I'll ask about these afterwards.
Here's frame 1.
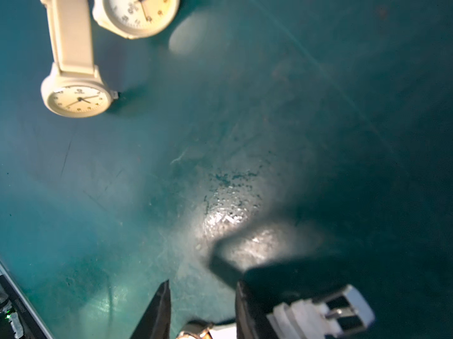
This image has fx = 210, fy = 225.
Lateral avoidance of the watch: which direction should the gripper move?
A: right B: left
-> A
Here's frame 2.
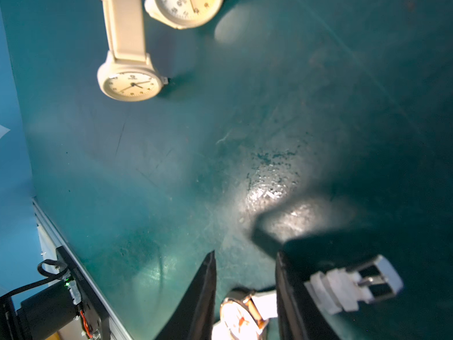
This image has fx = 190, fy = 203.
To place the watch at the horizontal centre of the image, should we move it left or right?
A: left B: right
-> B
